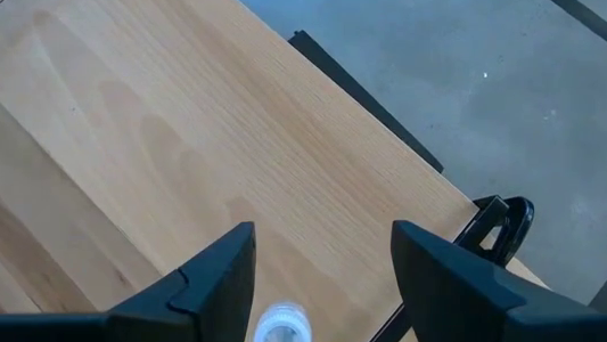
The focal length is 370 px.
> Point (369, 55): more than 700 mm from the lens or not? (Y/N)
Y
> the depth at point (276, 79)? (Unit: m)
About 0.297 m.
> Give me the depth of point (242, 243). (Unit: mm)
Looks like 87 mm.
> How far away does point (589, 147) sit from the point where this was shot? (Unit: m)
The depth is 1.318 m.
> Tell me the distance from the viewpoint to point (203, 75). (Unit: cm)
Approximately 29.5 cm.
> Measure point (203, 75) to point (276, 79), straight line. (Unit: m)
My estimate is 0.059 m.
